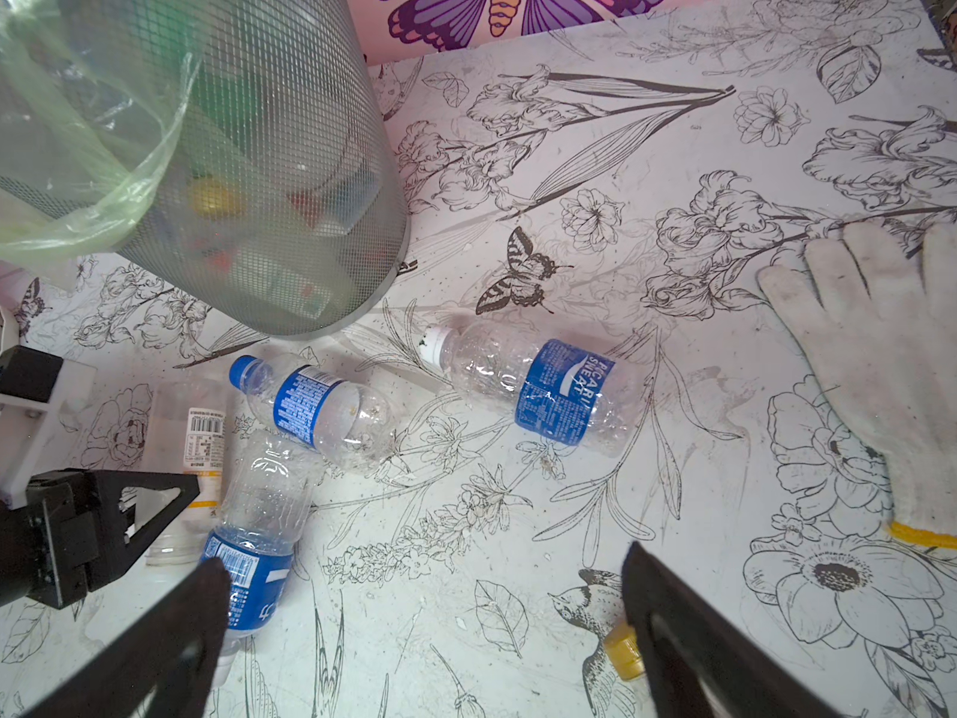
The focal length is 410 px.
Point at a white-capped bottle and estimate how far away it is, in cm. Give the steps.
Location: (265, 506)
Opposite edges: (205, 544), (288, 575)
Apparent size = sqrt((288 - 205)^2 + (575 - 544)^2) = 89 px
Physical size: about 6.2 cm
Distance from the camera = focal length * physical size / apparent size = 410 * 6.2 / 89 = 28.6 cm
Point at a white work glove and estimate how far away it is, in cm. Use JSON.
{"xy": [900, 414], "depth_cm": 26.4}
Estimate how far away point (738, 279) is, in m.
0.32
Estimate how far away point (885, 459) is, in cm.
26.3
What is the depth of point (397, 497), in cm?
33.0
